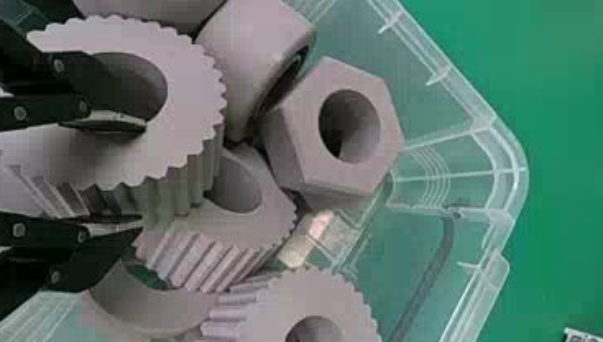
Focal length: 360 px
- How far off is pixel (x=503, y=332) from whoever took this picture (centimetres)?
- 42.4 centimetres
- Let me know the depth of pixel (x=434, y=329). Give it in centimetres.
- 22.0 centimetres
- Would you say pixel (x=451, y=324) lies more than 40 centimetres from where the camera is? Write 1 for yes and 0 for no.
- 0
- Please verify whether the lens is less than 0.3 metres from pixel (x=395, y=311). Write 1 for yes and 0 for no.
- 1
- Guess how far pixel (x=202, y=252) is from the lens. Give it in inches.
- 7.6 inches
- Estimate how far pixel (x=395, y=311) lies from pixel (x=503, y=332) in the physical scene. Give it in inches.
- 10.1 inches
